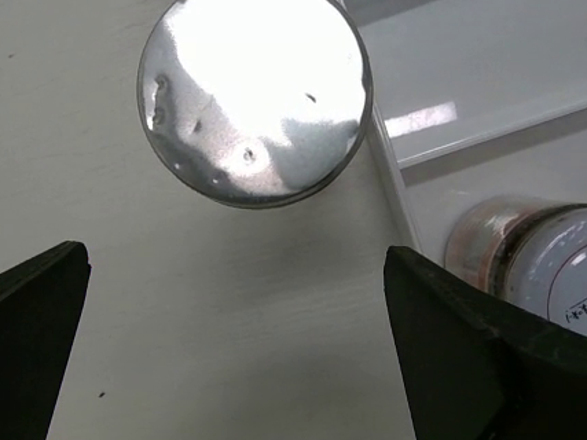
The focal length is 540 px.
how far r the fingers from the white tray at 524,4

My estimate: 20.0 cm.

